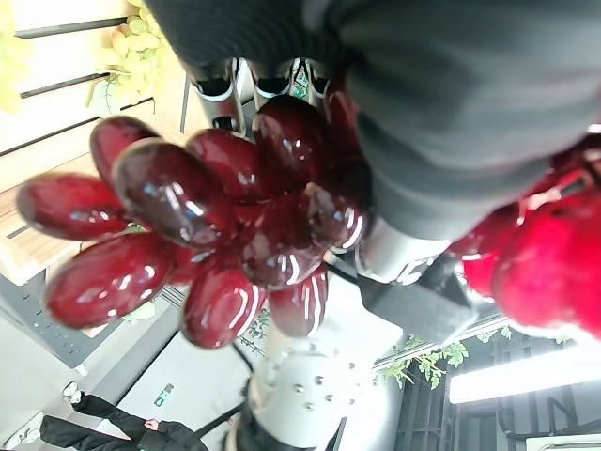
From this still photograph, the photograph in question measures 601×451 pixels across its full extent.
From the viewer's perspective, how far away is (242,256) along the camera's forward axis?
0.288 ft

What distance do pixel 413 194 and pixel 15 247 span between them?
417mm

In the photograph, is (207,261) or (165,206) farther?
(207,261)

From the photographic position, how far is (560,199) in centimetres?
7.9

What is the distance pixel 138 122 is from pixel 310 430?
20.1 cm

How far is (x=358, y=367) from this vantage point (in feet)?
0.610

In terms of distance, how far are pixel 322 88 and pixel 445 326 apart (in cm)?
11.1

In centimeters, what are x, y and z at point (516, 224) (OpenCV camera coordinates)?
(6.4, -0.5, 8.9)

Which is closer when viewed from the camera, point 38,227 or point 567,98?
point 567,98

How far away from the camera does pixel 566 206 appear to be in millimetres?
78

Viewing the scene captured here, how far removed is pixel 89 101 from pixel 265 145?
0.427 meters

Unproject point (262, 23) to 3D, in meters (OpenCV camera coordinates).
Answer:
(-0.009, -0.045, 0.061)

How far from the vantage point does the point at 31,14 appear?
0.902ft

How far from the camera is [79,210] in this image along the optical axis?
0.092 m

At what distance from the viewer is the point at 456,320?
128 mm

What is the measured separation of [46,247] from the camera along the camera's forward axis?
334 millimetres
